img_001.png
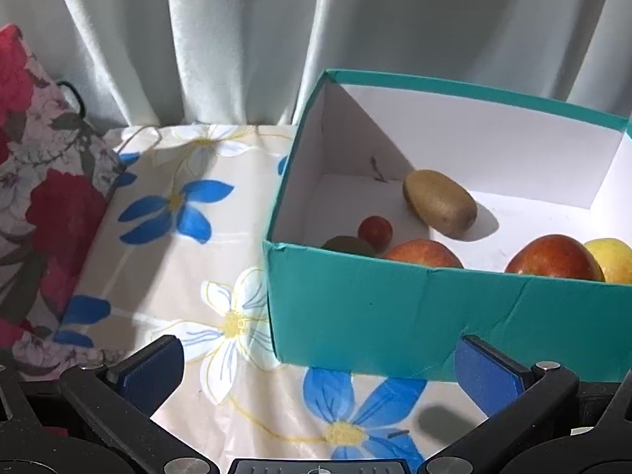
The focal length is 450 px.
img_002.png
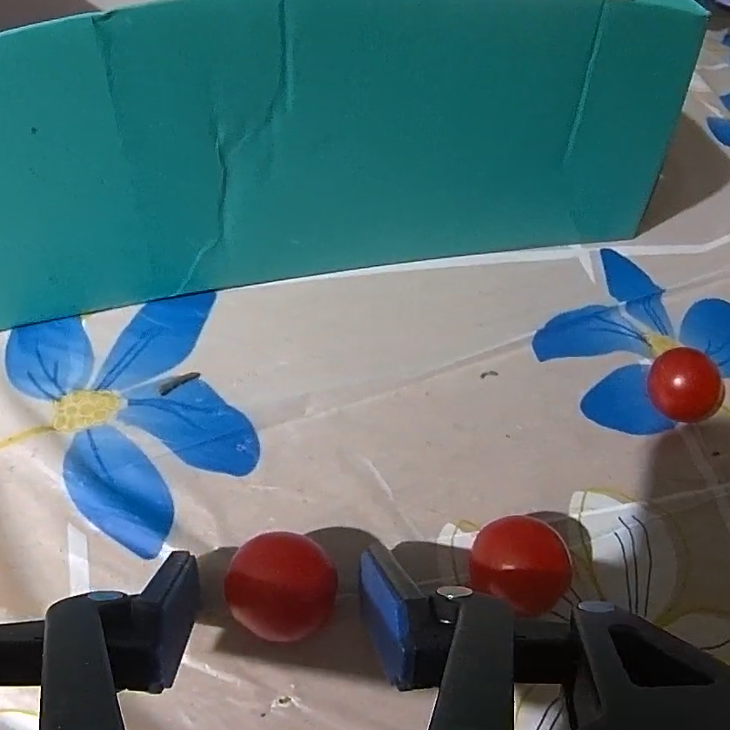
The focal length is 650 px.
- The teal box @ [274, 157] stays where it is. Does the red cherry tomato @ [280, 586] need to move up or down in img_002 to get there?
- up
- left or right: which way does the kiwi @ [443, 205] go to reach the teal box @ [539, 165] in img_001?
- right
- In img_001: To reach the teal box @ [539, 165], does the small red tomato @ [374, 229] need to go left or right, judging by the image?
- right
